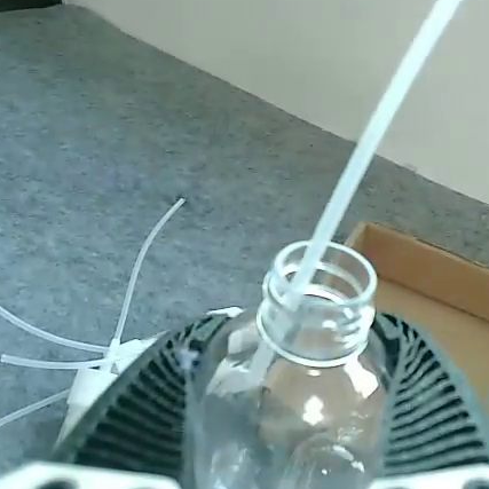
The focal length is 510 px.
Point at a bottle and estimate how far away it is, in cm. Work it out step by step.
Location: (289, 427)
Opposite edges: (198, 368), (385, 368)
Size in pixels = 385 - 198 = 187 px
Physical size ≈ 3.7 cm
Distance = focal length · physical size / size in pixels = 510 · 3.7 / 187 = 10.1 cm
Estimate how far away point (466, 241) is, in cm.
43.0
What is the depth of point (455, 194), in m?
0.487
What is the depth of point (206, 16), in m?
0.569
